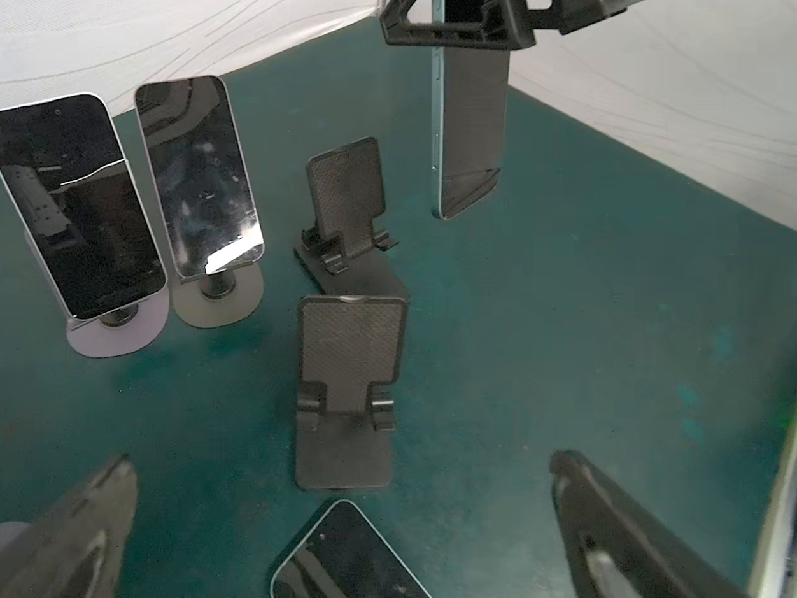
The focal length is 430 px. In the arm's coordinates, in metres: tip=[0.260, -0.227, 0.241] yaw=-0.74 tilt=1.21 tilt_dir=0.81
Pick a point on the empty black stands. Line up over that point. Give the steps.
Empty black stands: at (347, 192)
Going straight down, the gripper lands at: (314, 592)
Error right in the picture ≈ 0.017 m
Error up in the picture ≈ 0.240 m
Picture right, in the arm's axes = (cos(yaw), sin(yaw)) = (cos(-0.74), sin(-0.74)) = (0.738, -0.674)
Picture up, in the arm's axes = (-sin(yaw), cos(yaw)) = (0.674, 0.738)
Move = error right · picture right + error up · picture up = 0.017 · (0.738, -0.674) + 0.240 · (0.674, 0.738) = (0.174, 0.166) m
Target = tip + move = (0.260, -0.227) + (0.174, 0.166) = (0.434, -0.061) m
Length of the move = √(0.174² + 0.166²) = 0.240 m
Lined up already (within 0.02 m)? 0.240 ≥ 0.02, so no
